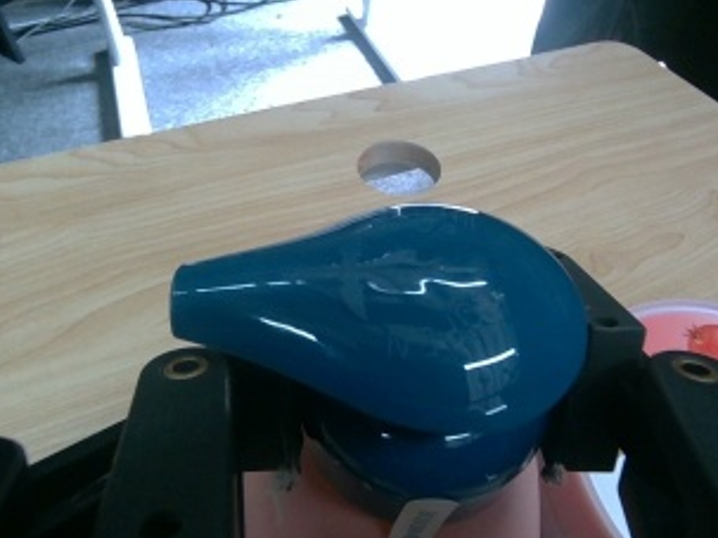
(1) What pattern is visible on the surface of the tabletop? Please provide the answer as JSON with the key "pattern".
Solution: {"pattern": "wood grain"}
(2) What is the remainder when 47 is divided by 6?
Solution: The remainder when 47 is divided by 6 is 5.
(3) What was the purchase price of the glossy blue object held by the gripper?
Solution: Cannot be determined from the photo.
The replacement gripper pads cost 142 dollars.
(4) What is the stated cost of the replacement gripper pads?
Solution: 142 dollars
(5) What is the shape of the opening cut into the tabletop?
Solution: The opening in the tabletop is round.
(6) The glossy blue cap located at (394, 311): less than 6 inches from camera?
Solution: yes
